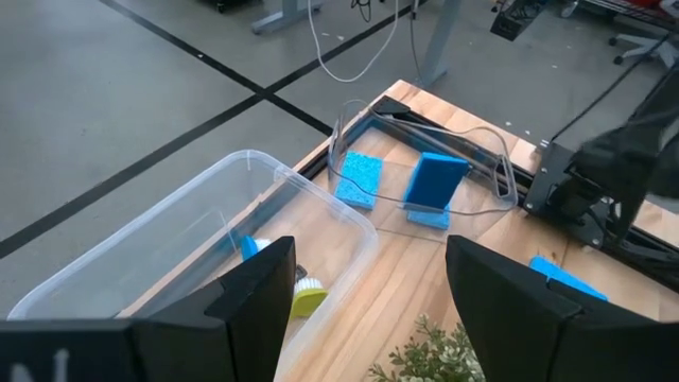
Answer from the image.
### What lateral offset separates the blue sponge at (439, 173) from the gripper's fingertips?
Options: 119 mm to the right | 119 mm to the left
119 mm to the right

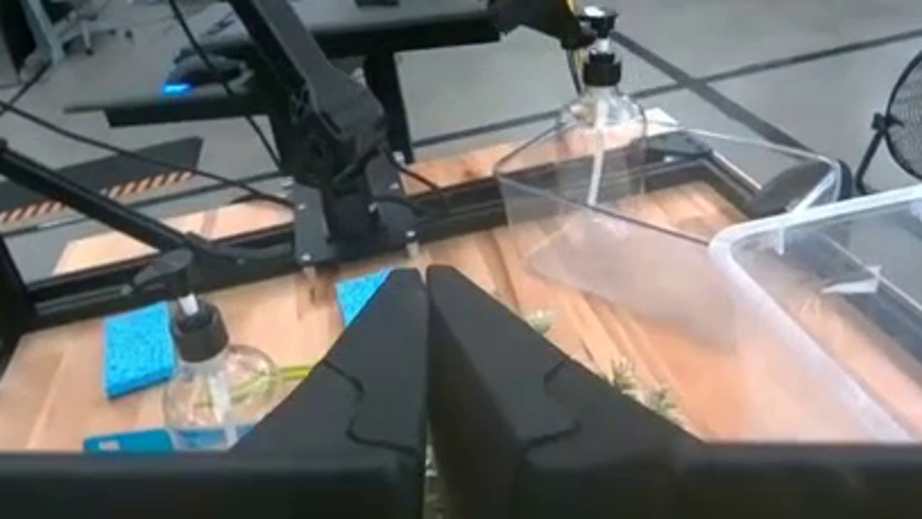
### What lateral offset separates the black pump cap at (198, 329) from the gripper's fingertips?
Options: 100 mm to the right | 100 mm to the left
100 mm to the left

